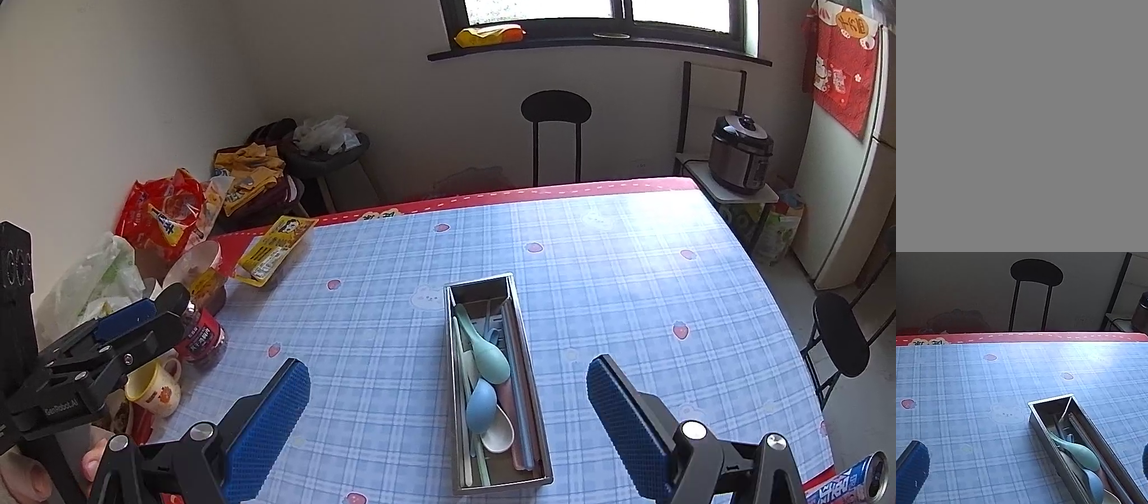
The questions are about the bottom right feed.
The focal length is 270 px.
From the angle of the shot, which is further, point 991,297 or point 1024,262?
point 991,297

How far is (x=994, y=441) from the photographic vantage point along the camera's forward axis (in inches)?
17.78

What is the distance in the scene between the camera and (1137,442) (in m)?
0.50

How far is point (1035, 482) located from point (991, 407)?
172 mm

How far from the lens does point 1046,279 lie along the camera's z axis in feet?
3.92

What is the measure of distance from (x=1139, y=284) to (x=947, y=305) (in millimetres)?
1228

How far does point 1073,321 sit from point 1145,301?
47.5 cm

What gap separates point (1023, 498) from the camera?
38.1 cm

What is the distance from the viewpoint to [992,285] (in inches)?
52.35

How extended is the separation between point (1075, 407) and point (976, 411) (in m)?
0.19

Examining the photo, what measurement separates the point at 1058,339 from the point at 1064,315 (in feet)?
3.08

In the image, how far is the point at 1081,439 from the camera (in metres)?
0.48

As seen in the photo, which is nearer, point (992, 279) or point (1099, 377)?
point (1099, 377)

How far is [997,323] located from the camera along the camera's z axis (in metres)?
1.48

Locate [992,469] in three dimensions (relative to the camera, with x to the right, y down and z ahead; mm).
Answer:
(-49, 146, 409)

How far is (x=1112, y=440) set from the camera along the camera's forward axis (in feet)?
1.61

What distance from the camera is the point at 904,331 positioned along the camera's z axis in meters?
1.29

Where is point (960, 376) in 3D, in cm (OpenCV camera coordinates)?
(-13.1, -0.3, 55.8)

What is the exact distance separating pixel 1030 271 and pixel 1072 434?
0.91 metres

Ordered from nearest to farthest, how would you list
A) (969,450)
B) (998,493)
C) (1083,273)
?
(998,493) < (969,450) < (1083,273)

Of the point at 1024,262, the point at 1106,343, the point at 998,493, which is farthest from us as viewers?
the point at 1024,262

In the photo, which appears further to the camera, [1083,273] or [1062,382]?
[1083,273]

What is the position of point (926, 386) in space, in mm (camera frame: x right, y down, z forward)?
(-192, 18, 517)
